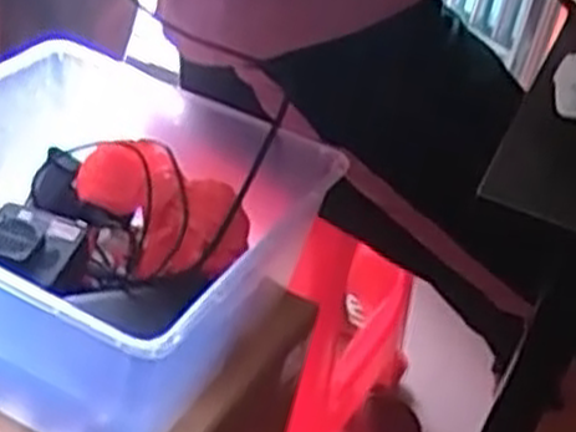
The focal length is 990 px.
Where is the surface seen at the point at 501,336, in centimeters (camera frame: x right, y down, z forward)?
(23.5, 13.2, 108.4)

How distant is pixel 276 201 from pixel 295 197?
25 mm

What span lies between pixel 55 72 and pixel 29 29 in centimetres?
67.0

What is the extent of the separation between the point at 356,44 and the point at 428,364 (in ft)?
1.98

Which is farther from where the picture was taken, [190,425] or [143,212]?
[143,212]

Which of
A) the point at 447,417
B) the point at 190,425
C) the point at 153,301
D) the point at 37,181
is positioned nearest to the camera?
the point at 190,425

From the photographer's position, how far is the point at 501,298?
1.00 metres

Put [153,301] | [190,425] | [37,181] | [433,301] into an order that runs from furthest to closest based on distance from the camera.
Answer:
[433,301]
[37,181]
[153,301]
[190,425]

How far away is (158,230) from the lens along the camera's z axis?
33.36 inches

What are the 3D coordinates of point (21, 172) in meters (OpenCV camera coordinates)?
(-0.231, -0.038, 0.854)

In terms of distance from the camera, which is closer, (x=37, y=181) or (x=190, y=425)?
(x=190, y=425)

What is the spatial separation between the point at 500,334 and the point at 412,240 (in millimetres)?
174

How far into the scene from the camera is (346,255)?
53.95 inches

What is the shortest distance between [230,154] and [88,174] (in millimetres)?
134

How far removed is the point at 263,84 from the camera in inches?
37.60

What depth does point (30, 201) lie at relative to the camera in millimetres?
851

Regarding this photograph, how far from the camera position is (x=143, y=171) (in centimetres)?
82.5

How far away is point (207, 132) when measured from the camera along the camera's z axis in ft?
2.96

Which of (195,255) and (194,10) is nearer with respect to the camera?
(195,255)

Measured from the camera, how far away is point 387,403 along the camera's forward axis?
1479mm

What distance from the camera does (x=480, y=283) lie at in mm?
994

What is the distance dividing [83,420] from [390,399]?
2.873ft

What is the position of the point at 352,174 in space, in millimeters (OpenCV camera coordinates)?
(63, -40, 965)
